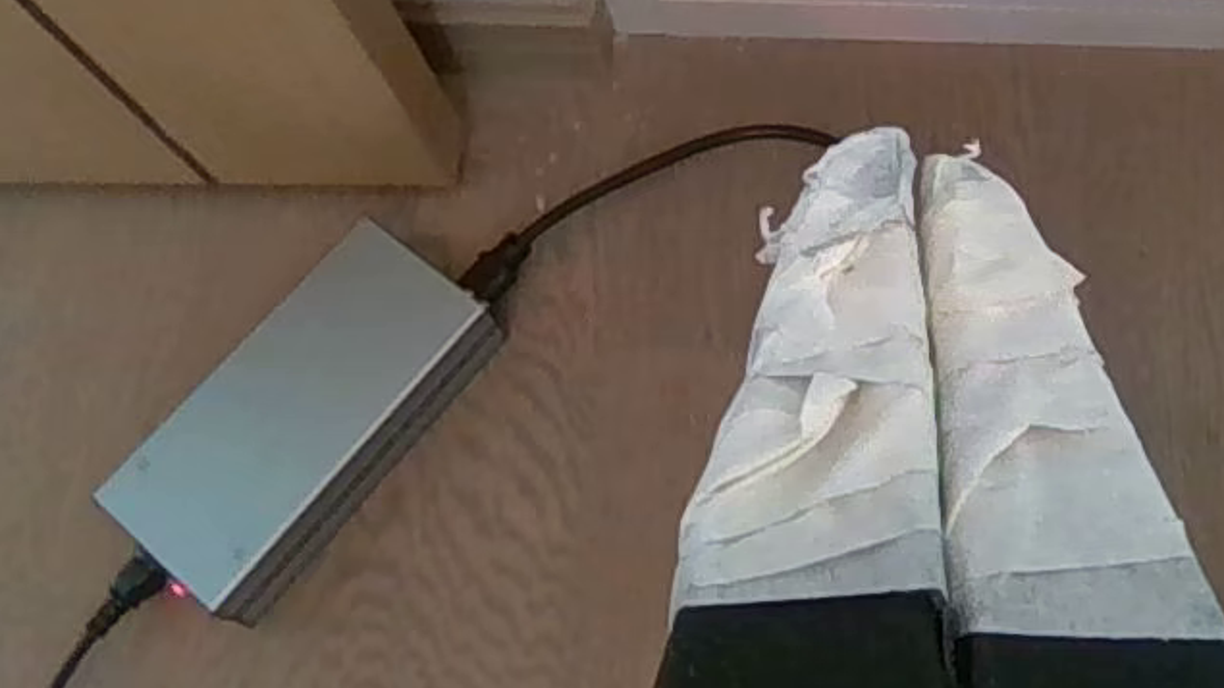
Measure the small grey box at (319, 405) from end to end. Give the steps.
True span ≈ 20.7 cm
Endpoints: (165, 567), (444, 275)
Span in pixels = √((444 − 165)² + (567 − 275)²) = 404 px
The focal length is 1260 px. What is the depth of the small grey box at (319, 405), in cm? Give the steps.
Distance from the camera = focal length × true span / span in pixels = 1260 × 20.7 / 404 = 64.6 cm
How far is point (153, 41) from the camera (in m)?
0.633
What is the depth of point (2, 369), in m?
0.772
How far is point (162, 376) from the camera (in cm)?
76.4
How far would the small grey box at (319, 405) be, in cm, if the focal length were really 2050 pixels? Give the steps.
Distance from the camera = focal length × true span / span in pixels = 2050 × 20.7 / 404 = 105.0 cm
